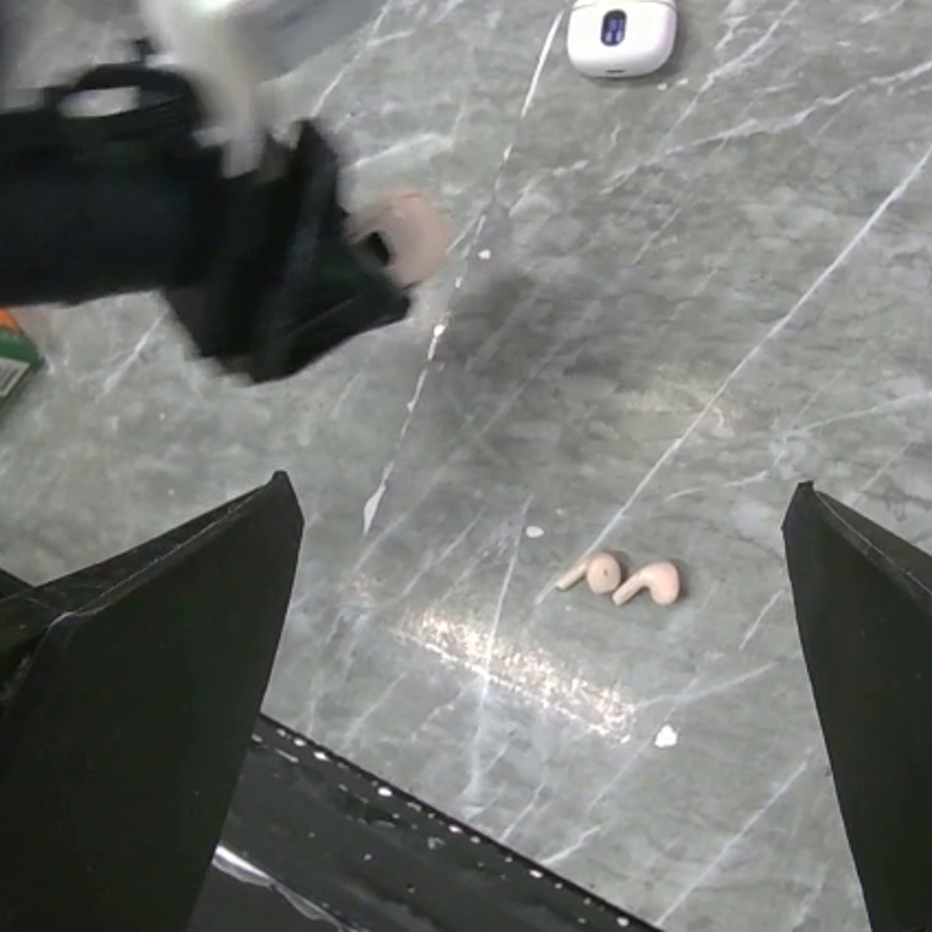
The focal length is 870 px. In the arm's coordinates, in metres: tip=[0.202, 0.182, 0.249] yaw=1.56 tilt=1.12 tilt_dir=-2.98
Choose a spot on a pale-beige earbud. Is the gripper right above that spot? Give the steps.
Pale-beige earbud: at (599, 569)
Where the gripper would land: (748, 558)
Error right in the image ≈ -0.063 m
Error up in the image ≈ -0.005 m
Image right, in the arm's axes = (cos(yaw), sin(yaw)) = (cos(1.56), sin(1.56)) = (0.011, 1.000)
Image up, in the arm's axes = (-sin(yaw), cos(yaw)) = (-1.000, 0.011)
Move = error right × image right + error up × image up = -0.063 × (0.011, 1.000) + (-0.005) × (-1.000, 0.011) = (0.004, -0.063) m
Target = tip + move = (0.202, 0.182) + (0.004, -0.063) = (0.206, 0.119) m
Distance to move = √(0.004² + (-0.063)²) = 0.063 m
Lined up (within 0.02 m)? 0.063 ≥ 0.02, so no
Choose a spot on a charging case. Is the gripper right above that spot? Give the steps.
Charging case: at (623, 27)
Where the gripper would land: (748, 558)
Error right in the image ≈ -0.045 m
Error up in the image ≈ 0.252 m
Image right, in the arm's axes = (cos(yaw), sin(yaw)) = (cos(1.56), sin(1.56)) = (0.011, 1.000)
Image up, in the arm's axes = (-sin(yaw), cos(yaw)) = (-1.000, 0.011)
Move = error right × image right + error up × image up = -0.045 × (0.011, 1.000) + 0.252 × (-1.000, 0.011) = (-0.252, -0.042) m
Target = tip + move = (0.202, 0.182) + (-0.252, -0.042) = (-0.050, 0.140) m
Distance to move = √((-0.252)² + (-0.042)²) = 0.255 m
Lined up (within 0.02 m)? 0.255 ≥ 0.02, so no
